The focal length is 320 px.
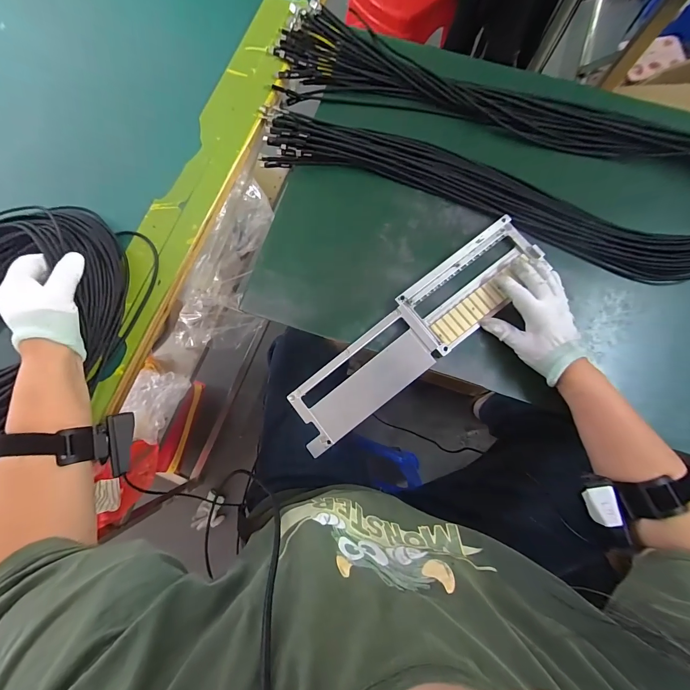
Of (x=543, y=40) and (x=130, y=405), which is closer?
(x=130, y=405)

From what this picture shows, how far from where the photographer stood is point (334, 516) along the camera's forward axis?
1.129ft

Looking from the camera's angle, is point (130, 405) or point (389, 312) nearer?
point (389, 312)

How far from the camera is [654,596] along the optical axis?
10.61 inches

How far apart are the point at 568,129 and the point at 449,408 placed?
912 millimetres

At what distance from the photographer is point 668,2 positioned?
72.4cm

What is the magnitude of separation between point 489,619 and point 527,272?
37.0 cm

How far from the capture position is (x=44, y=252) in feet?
1.186

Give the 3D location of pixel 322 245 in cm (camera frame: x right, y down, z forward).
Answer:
(-3.2, -14.1, 45.6)

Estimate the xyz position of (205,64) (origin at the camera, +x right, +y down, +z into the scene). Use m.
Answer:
(-0.255, -0.512, 0.584)

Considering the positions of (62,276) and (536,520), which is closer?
(62,276)

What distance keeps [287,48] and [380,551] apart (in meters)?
0.693

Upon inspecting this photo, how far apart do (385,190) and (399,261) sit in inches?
4.31

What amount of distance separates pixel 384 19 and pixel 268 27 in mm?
801

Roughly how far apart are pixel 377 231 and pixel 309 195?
0.112m

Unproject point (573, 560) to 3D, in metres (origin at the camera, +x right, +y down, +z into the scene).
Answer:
(0.286, 0.270, 0.400)

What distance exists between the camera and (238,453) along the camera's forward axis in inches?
45.37

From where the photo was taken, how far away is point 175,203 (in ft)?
1.499

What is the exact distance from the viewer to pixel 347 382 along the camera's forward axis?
435 mm

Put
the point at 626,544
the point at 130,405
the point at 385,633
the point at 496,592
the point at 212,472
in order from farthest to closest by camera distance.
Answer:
1. the point at 212,472
2. the point at 130,405
3. the point at 626,544
4. the point at 496,592
5. the point at 385,633

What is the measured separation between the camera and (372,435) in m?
1.181

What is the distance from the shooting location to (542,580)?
0.294 meters

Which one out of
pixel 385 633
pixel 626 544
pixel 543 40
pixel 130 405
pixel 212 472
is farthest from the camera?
pixel 212 472
